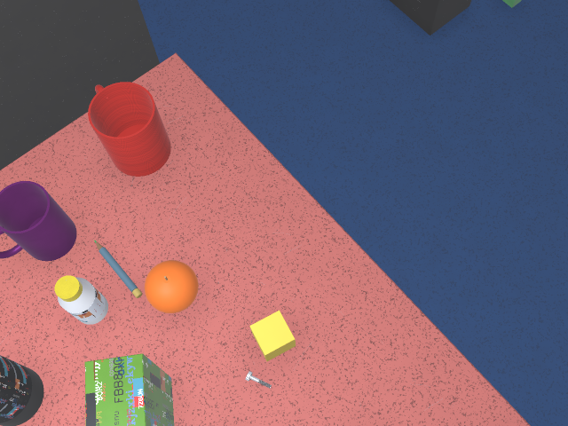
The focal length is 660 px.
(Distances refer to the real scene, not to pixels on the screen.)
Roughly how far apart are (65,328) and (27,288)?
82 mm

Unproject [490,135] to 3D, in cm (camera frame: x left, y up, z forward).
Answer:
(-64.3, 24.2, 204.7)

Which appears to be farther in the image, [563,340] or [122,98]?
[563,340]

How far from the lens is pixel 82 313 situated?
859 mm

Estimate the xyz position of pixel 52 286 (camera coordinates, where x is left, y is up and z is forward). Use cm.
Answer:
(32.0, -10.1, 93.2)

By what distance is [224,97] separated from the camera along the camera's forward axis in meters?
2.136

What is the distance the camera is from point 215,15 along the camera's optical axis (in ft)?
7.434

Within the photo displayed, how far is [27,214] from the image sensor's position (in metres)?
0.943

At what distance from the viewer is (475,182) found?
1.986 metres

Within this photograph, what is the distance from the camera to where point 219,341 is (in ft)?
2.927

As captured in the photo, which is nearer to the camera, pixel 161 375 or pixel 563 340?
pixel 161 375

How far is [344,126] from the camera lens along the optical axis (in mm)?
2078

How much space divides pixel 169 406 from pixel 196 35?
1.636m

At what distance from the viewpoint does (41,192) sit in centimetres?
89.6

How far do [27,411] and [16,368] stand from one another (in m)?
0.070

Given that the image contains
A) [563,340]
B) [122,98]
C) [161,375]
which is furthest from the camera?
[563,340]

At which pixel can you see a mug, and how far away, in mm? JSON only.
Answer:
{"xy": [24, 214], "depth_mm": 938}

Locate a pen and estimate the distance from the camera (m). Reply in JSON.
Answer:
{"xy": [119, 271], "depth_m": 0.926}

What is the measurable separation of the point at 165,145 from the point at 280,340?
0.337 metres
